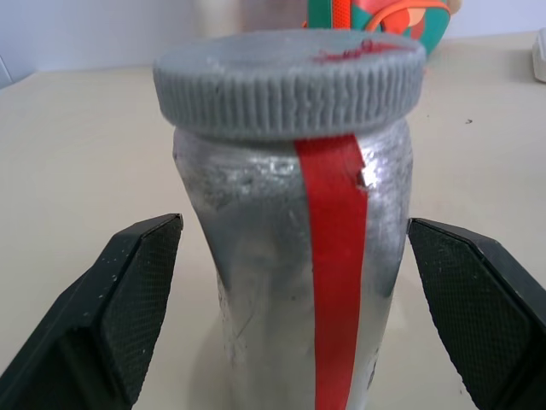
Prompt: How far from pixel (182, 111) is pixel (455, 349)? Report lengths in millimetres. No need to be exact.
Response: 79 millimeters

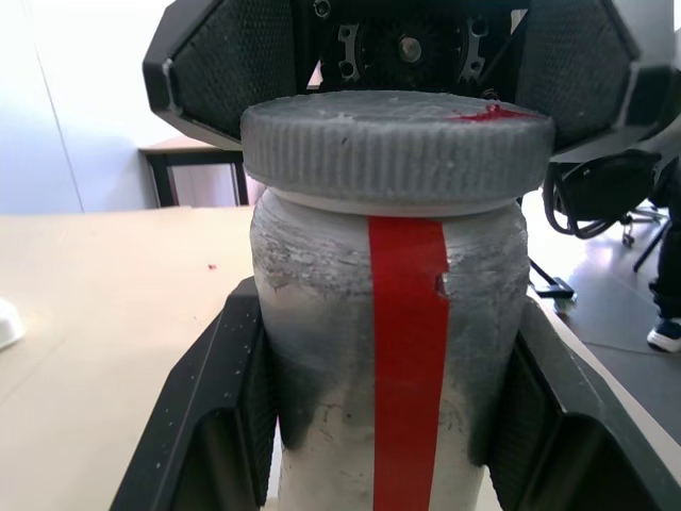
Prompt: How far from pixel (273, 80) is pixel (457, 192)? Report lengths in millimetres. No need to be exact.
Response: 46 millimeters

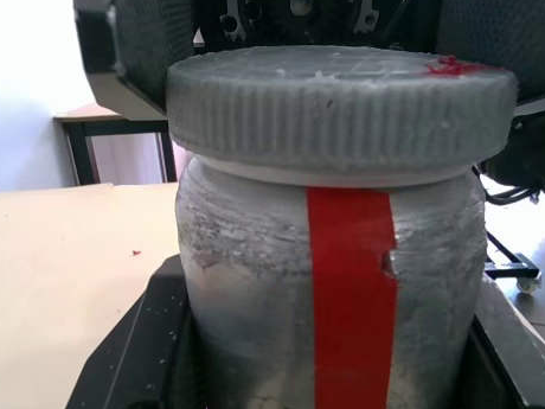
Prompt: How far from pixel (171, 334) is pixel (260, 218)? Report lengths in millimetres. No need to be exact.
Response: 22 millimeters

